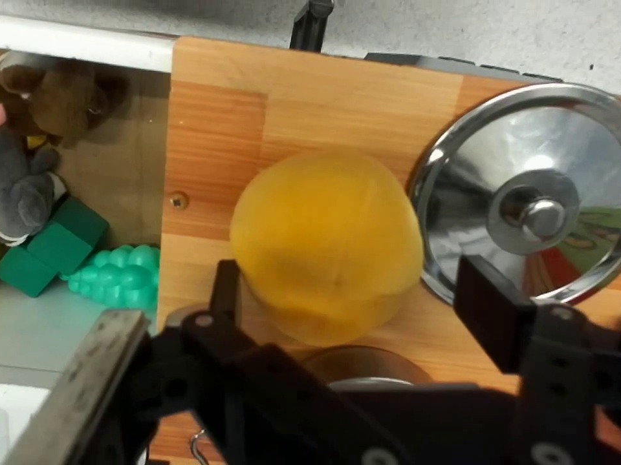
Give the depth of the yellow-orange rounded toy at <327, 227> relative to the camera. ~14.3 cm
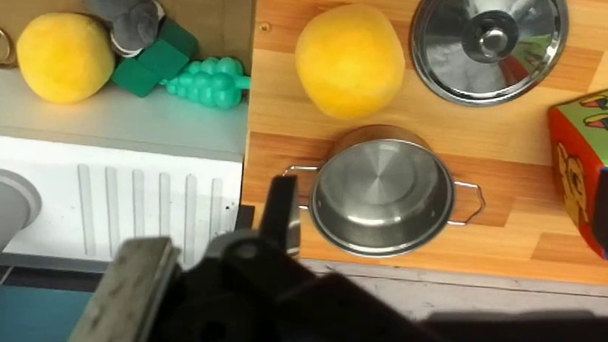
Give the depth of the metal lid at <490, 32> relative to the camera. ~31.5 cm
